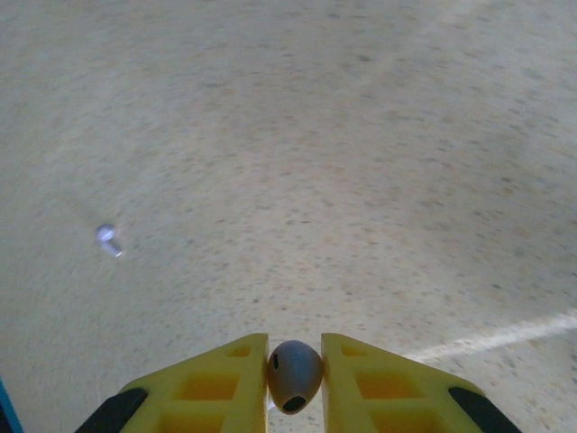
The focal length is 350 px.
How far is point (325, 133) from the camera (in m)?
0.22
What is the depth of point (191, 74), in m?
0.26
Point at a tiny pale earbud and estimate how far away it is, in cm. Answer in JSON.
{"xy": [295, 364], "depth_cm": 8.0}
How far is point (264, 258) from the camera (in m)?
0.26
